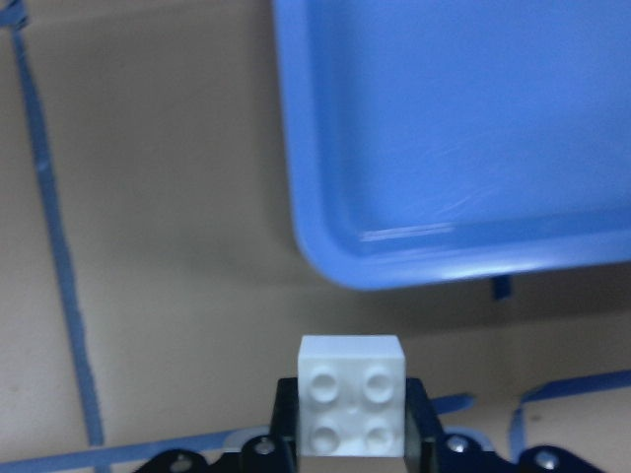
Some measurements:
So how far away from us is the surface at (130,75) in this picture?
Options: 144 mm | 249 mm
249 mm
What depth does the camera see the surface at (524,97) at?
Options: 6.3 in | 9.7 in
9.7 in
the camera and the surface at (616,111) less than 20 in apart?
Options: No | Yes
Yes
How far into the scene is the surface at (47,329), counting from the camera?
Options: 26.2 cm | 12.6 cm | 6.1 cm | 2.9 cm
26.2 cm
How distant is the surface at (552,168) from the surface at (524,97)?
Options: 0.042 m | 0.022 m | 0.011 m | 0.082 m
0.042 m
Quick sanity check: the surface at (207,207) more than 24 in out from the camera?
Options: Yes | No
No
